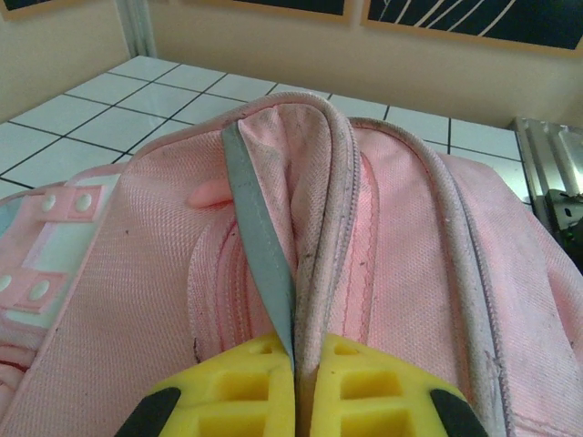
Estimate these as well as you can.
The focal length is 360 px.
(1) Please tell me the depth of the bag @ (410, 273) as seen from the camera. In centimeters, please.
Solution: 11.6
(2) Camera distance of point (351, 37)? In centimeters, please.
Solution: 61.2
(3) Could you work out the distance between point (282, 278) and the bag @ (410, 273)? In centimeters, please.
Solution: 4.6
